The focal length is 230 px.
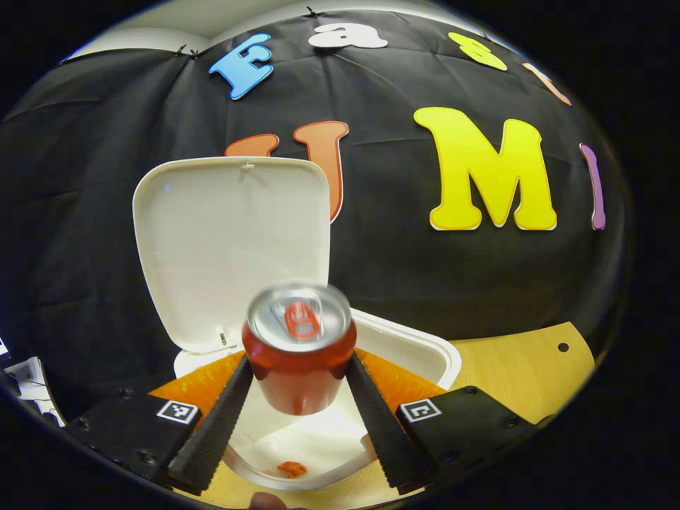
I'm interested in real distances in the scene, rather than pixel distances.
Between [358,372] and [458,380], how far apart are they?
0.439 metres

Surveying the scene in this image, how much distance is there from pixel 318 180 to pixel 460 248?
1.132 feet

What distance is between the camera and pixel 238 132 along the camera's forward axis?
466 millimetres

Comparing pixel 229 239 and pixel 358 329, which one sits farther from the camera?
pixel 358 329

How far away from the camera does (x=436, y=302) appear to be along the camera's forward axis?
468 millimetres

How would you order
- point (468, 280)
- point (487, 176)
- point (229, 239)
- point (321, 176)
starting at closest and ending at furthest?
point (229, 239)
point (321, 176)
point (487, 176)
point (468, 280)

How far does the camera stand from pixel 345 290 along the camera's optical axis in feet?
1.648

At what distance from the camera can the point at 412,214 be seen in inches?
17.06

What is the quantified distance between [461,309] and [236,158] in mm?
532

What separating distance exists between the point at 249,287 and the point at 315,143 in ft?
1.294

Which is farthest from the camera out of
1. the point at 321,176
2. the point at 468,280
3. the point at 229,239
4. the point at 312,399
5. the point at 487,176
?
the point at 468,280

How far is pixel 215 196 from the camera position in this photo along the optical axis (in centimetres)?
15.2

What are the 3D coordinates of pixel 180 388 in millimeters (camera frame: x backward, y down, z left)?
(-71, 75, 74)

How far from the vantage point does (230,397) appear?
0.078 m

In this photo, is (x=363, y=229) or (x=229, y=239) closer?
(x=229, y=239)

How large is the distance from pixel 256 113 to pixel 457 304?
2.350ft

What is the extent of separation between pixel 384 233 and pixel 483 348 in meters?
0.435

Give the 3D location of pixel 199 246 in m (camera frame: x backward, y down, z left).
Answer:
(-0.152, -0.009, 0.109)

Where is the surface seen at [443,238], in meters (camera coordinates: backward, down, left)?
(-0.430, -0.039, -0.212)

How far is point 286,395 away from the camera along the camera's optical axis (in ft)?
0.348

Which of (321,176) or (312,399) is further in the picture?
(321,176)

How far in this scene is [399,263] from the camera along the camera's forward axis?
1.520ft

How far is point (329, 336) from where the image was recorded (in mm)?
98
